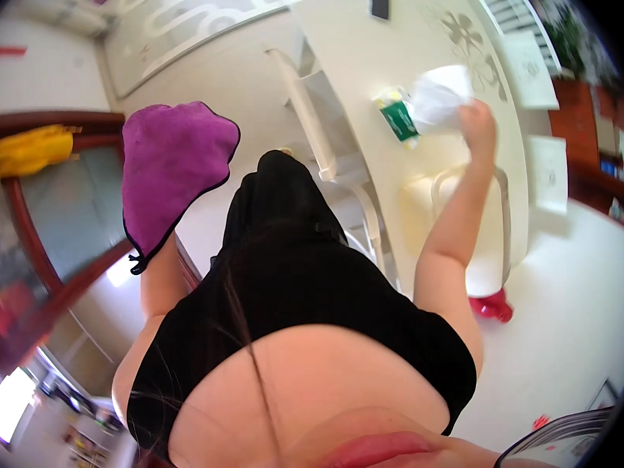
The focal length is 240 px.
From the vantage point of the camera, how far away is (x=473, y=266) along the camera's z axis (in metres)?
0.564

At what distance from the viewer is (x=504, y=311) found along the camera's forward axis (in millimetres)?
645

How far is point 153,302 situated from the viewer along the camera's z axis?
29.8 centimetres

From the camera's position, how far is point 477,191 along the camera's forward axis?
1.076 ft

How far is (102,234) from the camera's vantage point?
35.75 inches

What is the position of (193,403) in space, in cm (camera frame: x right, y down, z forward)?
(-8.7, 13.0, 13.1)

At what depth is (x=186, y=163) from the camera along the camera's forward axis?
0.955ft

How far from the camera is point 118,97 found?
104.6 centimetres

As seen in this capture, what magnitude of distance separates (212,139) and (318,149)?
0.250 meters

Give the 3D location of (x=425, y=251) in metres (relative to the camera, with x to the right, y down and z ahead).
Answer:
(0.214, 0.031, 0.412)

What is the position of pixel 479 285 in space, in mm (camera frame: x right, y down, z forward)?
(494, 144, 559)

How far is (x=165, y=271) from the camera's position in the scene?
0.301 m

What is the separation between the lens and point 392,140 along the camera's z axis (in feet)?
2.059

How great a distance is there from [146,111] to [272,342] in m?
0.331
